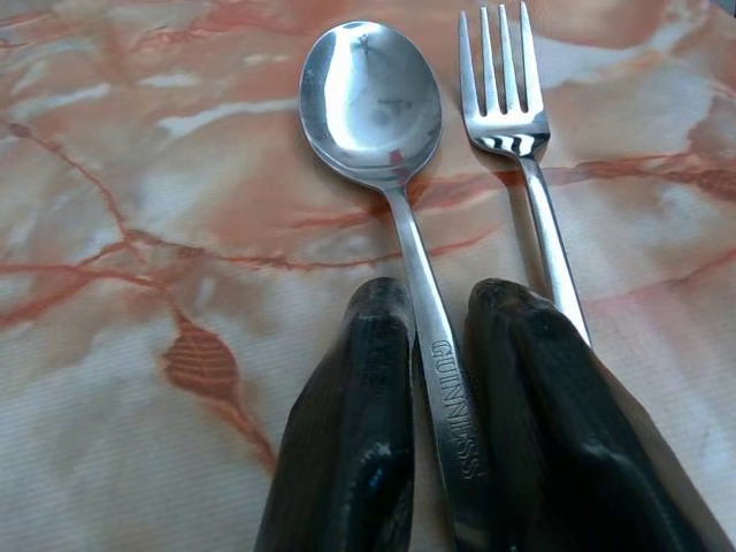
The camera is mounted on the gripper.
How far is the steel fork seen at [507, 92] from where the picture was taken? I need it in m. Digits only. 0.145
What is the depth value of the point at [468, 83]? I need it in m. Digits only. 0.149
What's the distance to the point at [45, 518] from the camera position? I need it in m. Digits only. 0.094
The point at [282, 22] farther than the point at [658, 140] by? I need it in m. Digits only. 0.062
Determine the distance from the steel spoon seen at [372, 97] to the steel fork seen at [507, 92]. I need it in m. Digits only. 0.044
Estimate the distance from the camera to the steel spoon seen at [372, 97]. I need it in m. Digits only. 0.136
